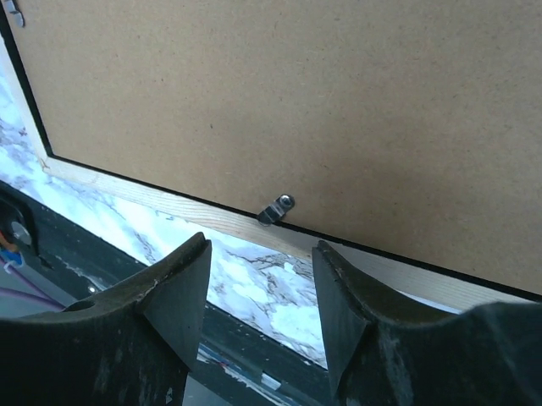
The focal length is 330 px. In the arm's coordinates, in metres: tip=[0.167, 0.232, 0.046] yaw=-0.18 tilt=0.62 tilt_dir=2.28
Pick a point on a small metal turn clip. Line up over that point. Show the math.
Small metal turn clip: at (275, 207)
Spot straight below the gripper: (282, 226)
Offset right in the image ≈ -0.004 m
Offset up in the image ≈ 0.009 m
Image right, in the arm's axes = (cos(yaw), sin(yaw)) = (cos(-0.18), sin(-0.18)) = (0.984, -0.179)
Image up, in the arm's axes = (-sin(yaw), cos(yaw)) = (0.179, 0.984)
Move = offset right × image right + offset up × image up = -0.004 × (0.984, -0.179) + 0.009 × (0.179, 0.984) = (-0.002, 0.010) m
Goal = tip + move = (0.167, 0.232) + (-0.002, 0.010) = (0.165, 0.242) m
Distance to move = √((-0.002)² + 0.010²) = 0.010 m
Lined up before moving (within 0.02 m)? 0.010 < 0.02, so yes
